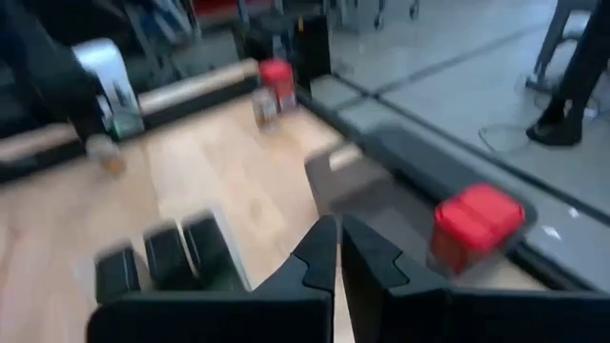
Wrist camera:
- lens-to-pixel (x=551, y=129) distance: 172 cm
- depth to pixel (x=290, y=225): 39 cm
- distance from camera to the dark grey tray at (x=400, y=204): 39 cm
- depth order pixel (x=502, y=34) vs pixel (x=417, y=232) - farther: pixel (x=502, y=34)
